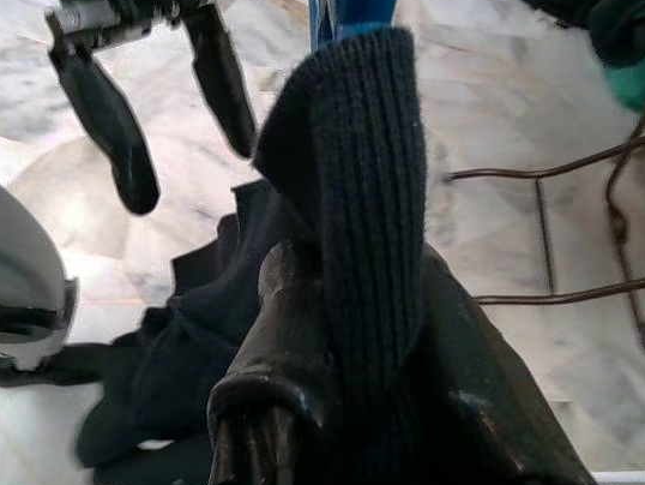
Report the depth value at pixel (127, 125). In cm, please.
It's 22.2 centimetres away.
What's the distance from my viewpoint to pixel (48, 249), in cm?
Estimated at 44.0 centimetres.
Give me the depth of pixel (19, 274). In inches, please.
Approximately 15.9 inches.
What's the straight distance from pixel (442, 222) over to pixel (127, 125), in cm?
Somewhere around 107.5 centimetres.
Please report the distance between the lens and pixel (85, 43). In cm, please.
Depth: 20.8 centimetres.
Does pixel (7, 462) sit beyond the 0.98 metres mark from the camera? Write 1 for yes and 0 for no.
0
